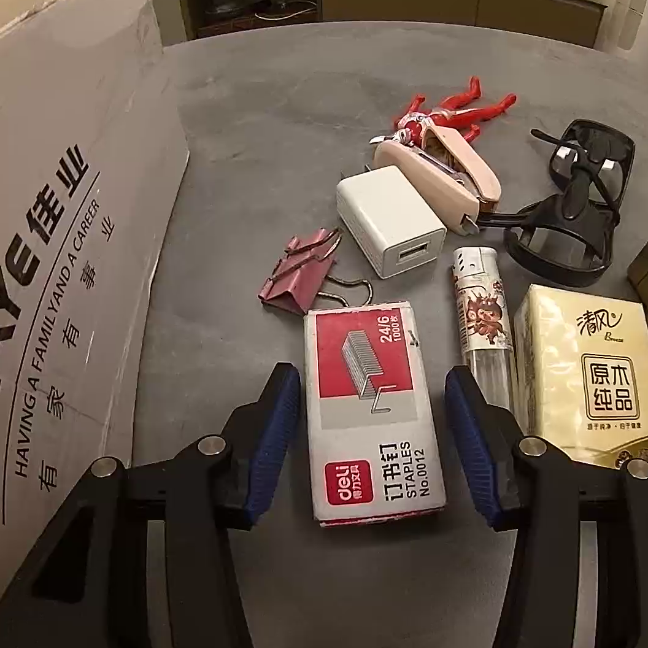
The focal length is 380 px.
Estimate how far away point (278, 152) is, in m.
0.207
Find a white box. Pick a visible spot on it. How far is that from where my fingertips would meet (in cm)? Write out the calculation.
Where the fingertips would meet: pixel (370, 373), depth ≈ 13.1 cm
White box: pixel (370, 418), depth ≈ 10.4 cm
Ahead = object depth - fingertip depth = 10.4 - 13.1 = -2.7 cm
Right of the fingertips ≈ 0.0 cm
Down from the fingertips ≈ 0.7 cm
Straight-line distance = √(ahead² + right² + down²) = √((-2.7)² + 0.0² + 0.7²) = 2.8 cm
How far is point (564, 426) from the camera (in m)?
0.094
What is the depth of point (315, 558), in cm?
9.3
